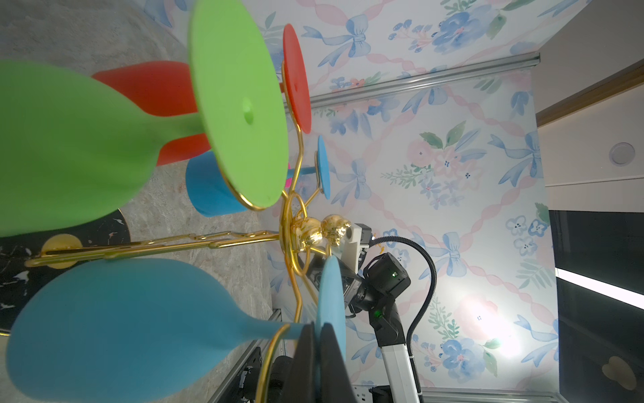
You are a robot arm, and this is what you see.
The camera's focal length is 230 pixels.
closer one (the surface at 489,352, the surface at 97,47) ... The surface at 97,47
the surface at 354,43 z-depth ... 587 millimeters
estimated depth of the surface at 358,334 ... 843 millimeters
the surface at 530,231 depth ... 726 millimeters
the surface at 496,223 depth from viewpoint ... 746 millimeters
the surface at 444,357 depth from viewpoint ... 795 millimeters
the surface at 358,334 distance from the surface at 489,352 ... 442 millimeters
